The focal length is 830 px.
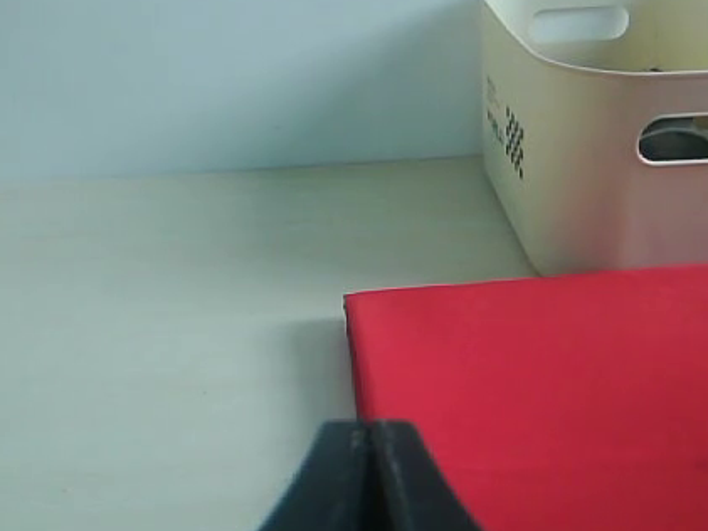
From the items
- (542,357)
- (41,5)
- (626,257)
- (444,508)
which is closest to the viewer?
(444,508)

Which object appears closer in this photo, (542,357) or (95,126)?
(542,357)

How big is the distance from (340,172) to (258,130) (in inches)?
2.92

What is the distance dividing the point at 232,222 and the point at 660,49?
356mm

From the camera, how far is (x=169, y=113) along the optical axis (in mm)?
654

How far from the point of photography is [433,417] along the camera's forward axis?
0.395 metres

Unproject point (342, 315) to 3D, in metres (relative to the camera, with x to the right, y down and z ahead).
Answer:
(-0.007, 0.030, 0.497)

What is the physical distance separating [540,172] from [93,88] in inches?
13.90

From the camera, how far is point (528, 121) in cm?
49.0

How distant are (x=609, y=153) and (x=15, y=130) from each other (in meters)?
0.454

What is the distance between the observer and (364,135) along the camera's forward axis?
2.215 feet

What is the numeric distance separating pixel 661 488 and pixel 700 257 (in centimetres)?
17.4

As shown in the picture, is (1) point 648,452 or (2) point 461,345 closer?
(1) point 648,452

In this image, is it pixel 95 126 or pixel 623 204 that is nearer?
pixel 623 204

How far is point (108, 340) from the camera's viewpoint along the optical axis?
1.592 ft

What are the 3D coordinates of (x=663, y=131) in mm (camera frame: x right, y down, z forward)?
(173, -75, 461)

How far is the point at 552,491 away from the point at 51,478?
0.752 feet

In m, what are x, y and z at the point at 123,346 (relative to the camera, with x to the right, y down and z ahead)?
(-0.132, 0.047, 0.478)

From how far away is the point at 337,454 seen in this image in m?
0.103

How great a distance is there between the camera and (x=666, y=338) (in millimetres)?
435

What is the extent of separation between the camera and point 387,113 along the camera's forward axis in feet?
2.183

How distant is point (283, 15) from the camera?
61.8cm

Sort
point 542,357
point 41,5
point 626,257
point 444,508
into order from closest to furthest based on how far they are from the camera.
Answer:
point 444,508
point 542,357
point 626,257
point 41,5
